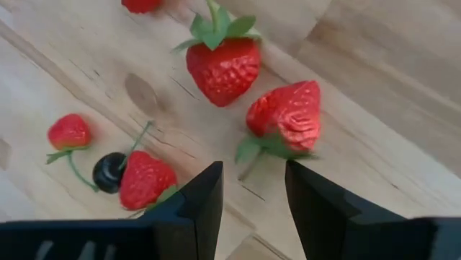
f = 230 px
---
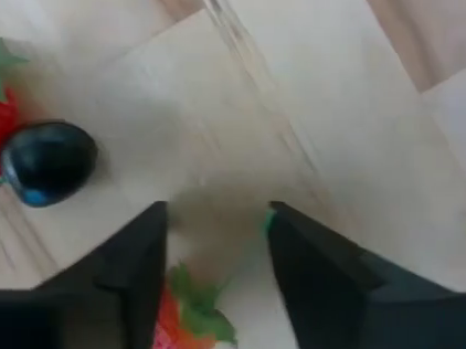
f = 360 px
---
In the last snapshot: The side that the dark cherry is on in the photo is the left.
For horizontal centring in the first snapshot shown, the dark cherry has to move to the right.
